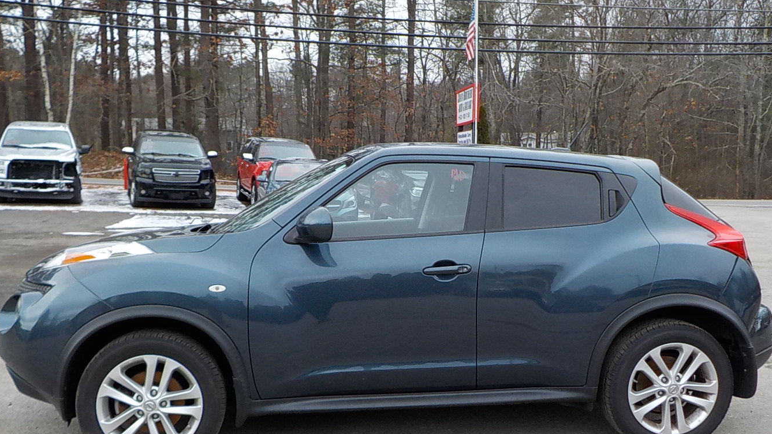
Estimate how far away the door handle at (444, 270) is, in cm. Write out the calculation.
Edge pixels: (422, 272), (471, 268)
True span ≈ 23.4 cm
Span in pixels = √((471 − 422)² + (272 − 268)²) = 49 px
Focal length ≈ 800 px
Depth = focal length × true span ÷ span in pixels = 800 × 23.4 ÷ 49 = 382.0 cm
